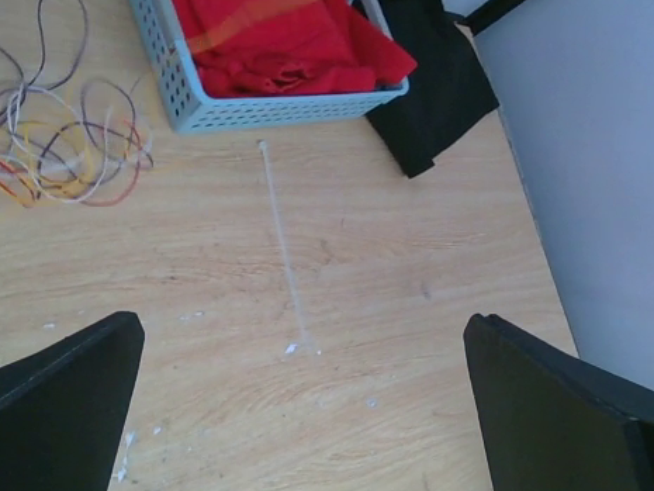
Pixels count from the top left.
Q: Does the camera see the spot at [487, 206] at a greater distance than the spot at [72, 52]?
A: yes
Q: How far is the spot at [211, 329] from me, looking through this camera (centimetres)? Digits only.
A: 51.5
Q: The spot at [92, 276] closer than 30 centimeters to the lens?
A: no
